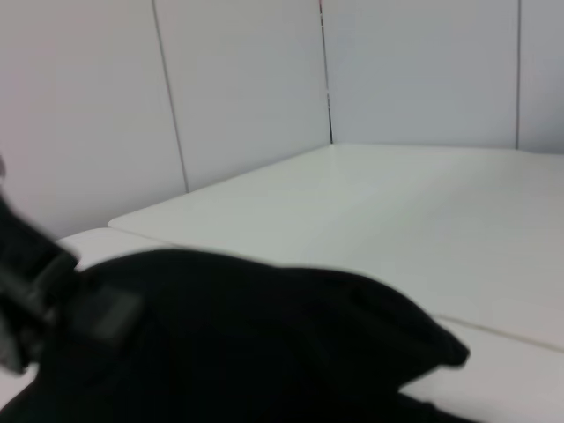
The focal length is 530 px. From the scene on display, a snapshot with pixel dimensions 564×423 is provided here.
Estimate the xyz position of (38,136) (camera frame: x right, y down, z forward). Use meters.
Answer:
(-0.357, -0.109, 0.772)

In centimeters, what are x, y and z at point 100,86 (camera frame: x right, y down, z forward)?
(-28.6, -19.2, 82.1)

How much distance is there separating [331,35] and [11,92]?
0.641 metres

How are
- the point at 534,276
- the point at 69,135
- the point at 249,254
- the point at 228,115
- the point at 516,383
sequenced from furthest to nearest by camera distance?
the point at 228,115
the point at 69,135
the point at 249,254
the point at 534,276
the point at 516,383

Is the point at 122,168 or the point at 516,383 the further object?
the point at 122,168

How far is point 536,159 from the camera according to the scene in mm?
878

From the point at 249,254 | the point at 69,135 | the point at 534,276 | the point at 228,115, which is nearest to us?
the point at 534,276

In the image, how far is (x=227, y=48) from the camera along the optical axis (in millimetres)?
969

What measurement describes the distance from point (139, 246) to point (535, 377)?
0.496m

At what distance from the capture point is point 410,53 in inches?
40.32

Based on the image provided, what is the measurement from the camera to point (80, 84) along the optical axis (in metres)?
0.801

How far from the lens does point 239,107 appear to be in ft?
3.309

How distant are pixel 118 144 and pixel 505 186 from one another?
589 millimetres

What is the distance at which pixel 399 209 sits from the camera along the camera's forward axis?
2.337 feet

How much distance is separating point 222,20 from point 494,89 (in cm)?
49.3

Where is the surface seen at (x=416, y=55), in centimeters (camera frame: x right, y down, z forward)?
(24.4, -29.6, 101.8)

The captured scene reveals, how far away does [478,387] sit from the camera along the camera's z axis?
343mm

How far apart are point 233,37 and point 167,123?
20.7cm

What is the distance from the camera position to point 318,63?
113.5 cm

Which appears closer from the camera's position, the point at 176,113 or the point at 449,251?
the point at 449,251

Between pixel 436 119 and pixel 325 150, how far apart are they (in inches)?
9.91

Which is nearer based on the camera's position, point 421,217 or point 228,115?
point 421,217

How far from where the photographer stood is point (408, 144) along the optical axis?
1.091 meters
